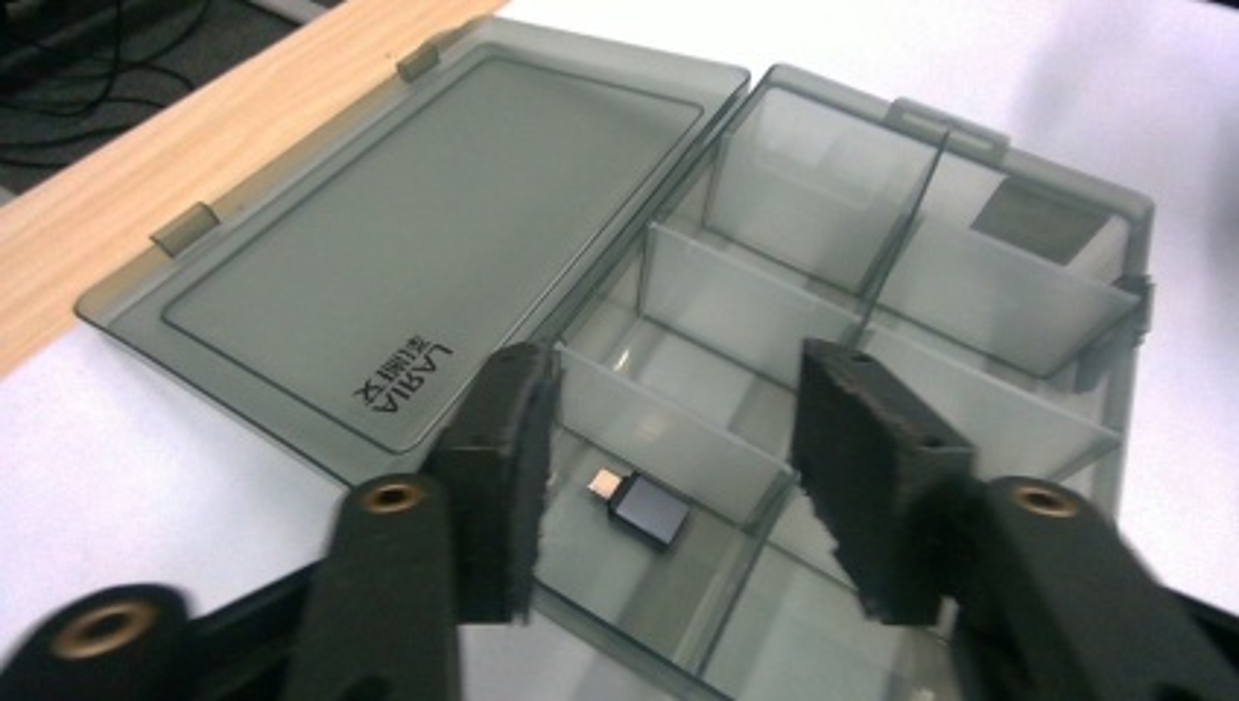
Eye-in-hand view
Q1. What's the real length of the small grey USB adapter at column 644, row 503, longest dimension, in inches? Round it.
A1. 1 inch

Q2. Which is at a greater distance from the camera, the small grey USB adapter at column 644, row 503 or the lid at column 328, row 308?
A2. the lid

Q3. Taking depth into account, what's the distance between the lid at column 328, row 308 and the small grey USB adapter at column 644, row 503, in inches? Round it.
A3. 5 inches

Q4. With the gripper opened to 1 inch, will the small grey USB adapter at column 644, row 503 fit between the fingers?
A4. yes

